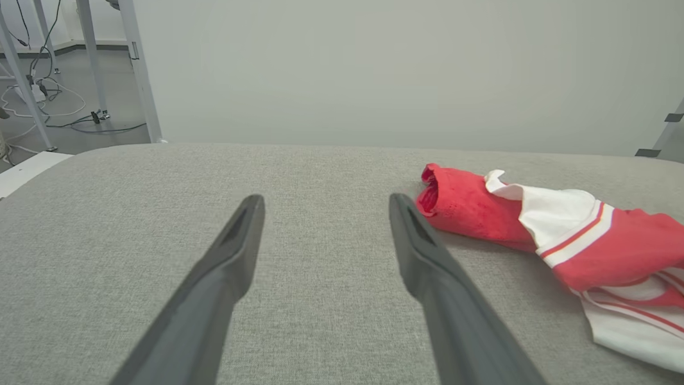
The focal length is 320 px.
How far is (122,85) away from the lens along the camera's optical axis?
5.811 feet

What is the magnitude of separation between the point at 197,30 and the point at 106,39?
9.268 feet

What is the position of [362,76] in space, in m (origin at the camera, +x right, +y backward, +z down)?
(0.041, -0.634, -0.238)

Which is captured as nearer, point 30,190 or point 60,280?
point 60,280

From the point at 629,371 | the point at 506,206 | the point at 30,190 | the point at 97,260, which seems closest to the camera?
the point at 629,371

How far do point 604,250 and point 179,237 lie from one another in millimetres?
338

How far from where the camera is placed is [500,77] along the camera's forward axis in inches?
25.82

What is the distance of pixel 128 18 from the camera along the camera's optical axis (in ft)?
1.770

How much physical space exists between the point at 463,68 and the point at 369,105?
0.197m

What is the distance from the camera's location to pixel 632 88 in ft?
2.276

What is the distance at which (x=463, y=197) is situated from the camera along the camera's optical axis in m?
0.279

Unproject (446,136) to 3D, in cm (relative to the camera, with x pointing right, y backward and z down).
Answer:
(23.5, -72.5, -12.7)

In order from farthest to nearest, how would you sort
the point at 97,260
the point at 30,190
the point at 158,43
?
the point at 158,43 > the point at 30,190 > the point at 97,260

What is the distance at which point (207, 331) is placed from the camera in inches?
2.47

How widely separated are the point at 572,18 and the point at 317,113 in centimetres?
51.7

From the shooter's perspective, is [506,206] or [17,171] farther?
[17,171]

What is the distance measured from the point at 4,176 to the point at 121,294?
74.8 cm

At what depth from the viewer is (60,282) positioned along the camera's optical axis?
0.719 ft

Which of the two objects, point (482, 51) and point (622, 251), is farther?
point (482, 51)

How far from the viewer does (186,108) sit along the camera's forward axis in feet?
2.128

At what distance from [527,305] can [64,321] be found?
0.334 m

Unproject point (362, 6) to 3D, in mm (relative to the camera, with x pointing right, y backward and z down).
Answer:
(37, -560, -340)

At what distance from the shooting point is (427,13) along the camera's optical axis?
1.891ft
